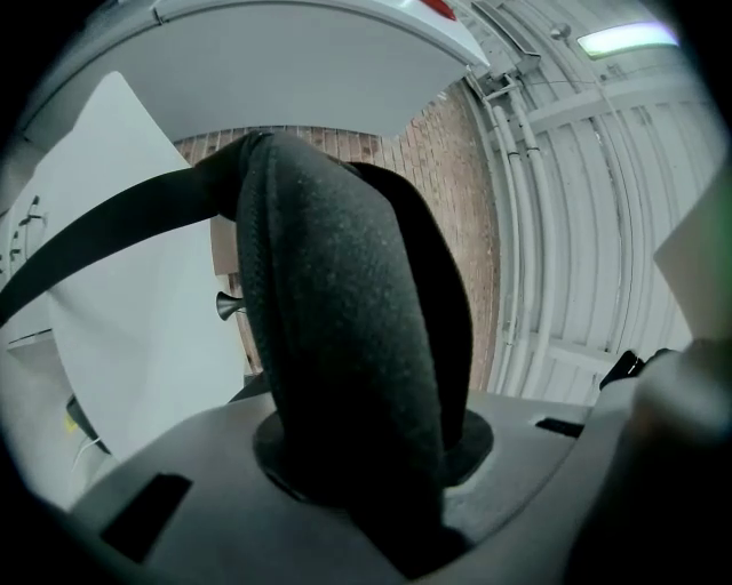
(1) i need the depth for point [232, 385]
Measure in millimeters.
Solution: 424 mm
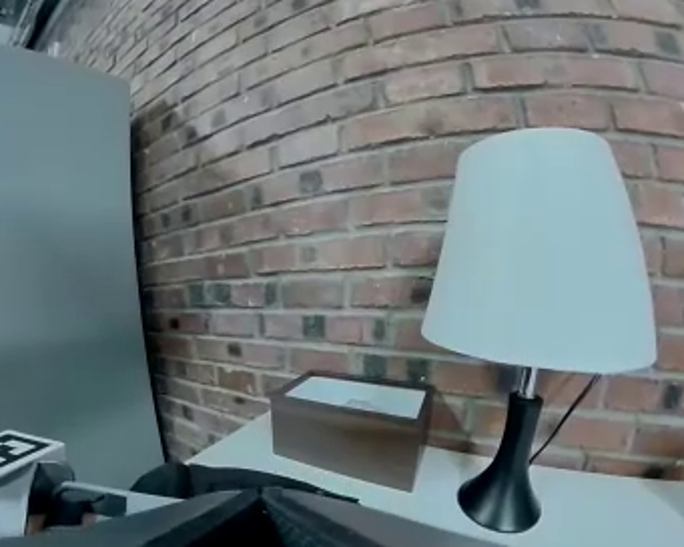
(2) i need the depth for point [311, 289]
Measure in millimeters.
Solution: 491 mm
